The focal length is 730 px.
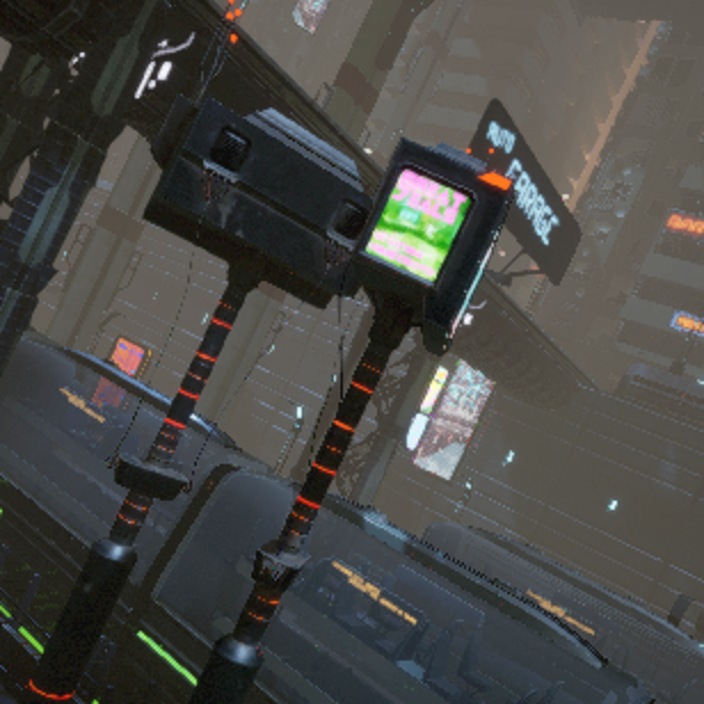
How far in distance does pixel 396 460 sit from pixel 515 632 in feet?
75.8

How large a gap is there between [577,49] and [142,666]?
207 feet

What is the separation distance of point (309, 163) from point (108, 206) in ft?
101

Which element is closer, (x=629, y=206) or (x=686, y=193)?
(x=686, y=193)

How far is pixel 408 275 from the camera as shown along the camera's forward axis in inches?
267

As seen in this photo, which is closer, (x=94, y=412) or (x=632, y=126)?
(x=94, y=412)

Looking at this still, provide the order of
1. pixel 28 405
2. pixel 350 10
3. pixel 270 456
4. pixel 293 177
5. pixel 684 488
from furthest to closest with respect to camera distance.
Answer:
pixel 350 10
pixel 270 456
pixel 684 488
pixel 28 405
pixel 293 177

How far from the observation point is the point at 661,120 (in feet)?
160

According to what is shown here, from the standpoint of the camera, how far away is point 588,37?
64.8 metres

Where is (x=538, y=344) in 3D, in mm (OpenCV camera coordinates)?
(8048, -268, 30657)

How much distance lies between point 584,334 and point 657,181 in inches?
455

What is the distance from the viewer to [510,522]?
3458 centimetres

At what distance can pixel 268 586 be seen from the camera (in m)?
7.58

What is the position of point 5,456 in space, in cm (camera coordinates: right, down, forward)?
(-766, 241, 1709)

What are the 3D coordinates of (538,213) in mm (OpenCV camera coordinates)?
(5578, -4006, 21520)

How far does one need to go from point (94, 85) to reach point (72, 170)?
1.54 metres

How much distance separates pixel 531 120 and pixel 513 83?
369cm

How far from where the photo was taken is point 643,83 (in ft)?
164

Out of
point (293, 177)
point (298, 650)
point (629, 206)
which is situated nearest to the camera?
point (293, 177)

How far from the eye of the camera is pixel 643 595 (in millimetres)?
30256

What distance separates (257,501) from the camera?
14305 mm

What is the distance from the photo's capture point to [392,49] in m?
32.1

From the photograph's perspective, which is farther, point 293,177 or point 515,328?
point 515,328
